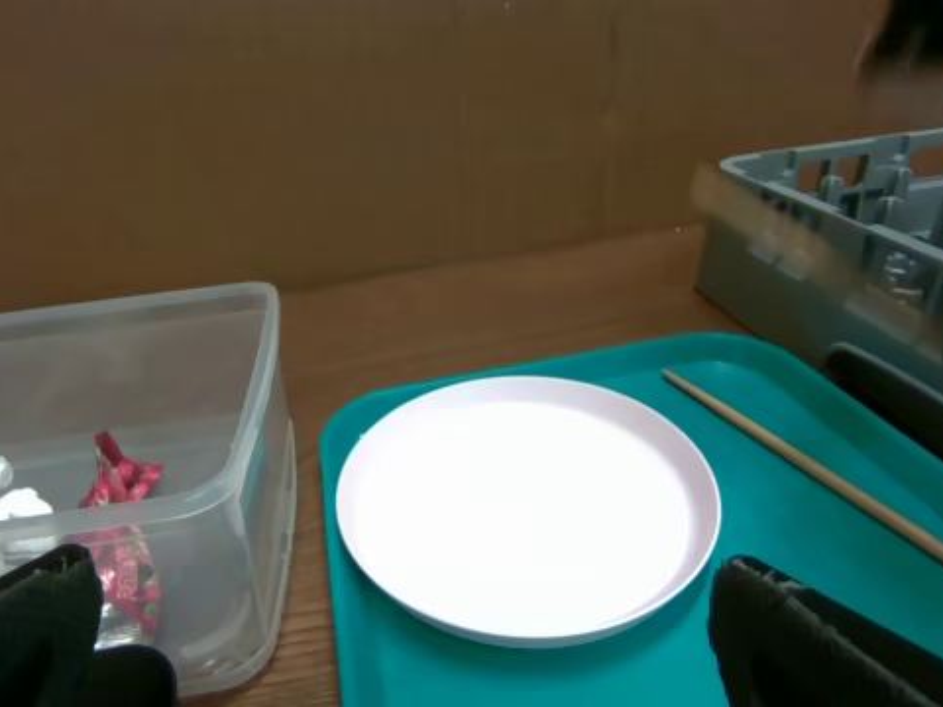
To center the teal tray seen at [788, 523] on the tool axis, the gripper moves 19 cm right and 14 cm down.
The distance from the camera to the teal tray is 31 cm.
